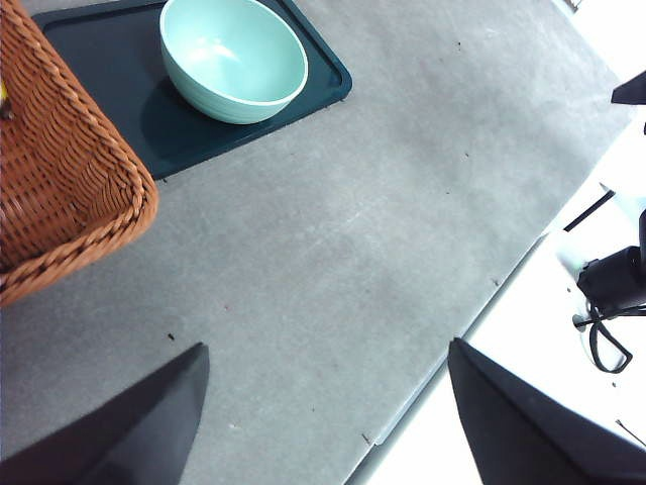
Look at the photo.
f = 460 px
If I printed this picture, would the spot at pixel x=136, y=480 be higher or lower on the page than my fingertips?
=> lower
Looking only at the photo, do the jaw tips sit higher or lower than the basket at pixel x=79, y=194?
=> lower
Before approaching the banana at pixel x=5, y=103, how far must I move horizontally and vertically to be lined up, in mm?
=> left by 211 and up by 52
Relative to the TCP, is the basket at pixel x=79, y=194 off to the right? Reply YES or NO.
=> NO
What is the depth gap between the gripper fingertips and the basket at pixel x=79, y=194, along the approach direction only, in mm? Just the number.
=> 193
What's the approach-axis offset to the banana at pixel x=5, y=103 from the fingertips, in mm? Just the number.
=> 204
